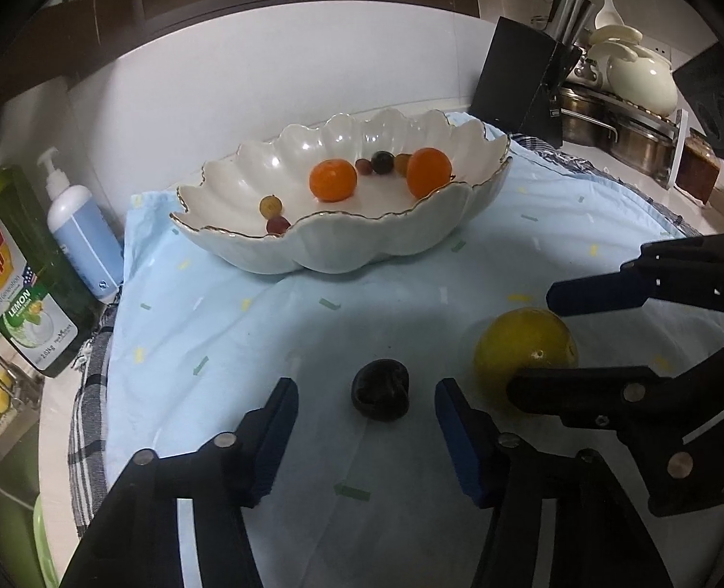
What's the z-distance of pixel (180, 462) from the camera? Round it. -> The depth is 6cm.
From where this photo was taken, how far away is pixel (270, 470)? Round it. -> It's roughly 7cm from the lens.
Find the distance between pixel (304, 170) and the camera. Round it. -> It's 32cm away.
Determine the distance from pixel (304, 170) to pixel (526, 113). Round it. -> Straight line: 36cm.
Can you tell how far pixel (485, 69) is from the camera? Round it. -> Close to 36cm.
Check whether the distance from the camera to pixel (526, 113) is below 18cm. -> no
